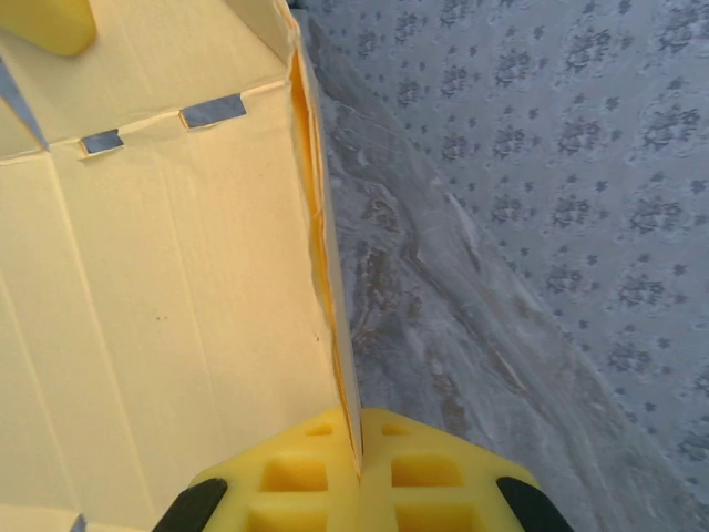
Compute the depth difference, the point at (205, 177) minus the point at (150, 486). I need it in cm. -4.2
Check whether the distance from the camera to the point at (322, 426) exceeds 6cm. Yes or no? yes
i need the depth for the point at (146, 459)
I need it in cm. 15.5
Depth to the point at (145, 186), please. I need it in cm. 12.2
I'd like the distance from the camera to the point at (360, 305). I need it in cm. 44.8
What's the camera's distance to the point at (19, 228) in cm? 13.8
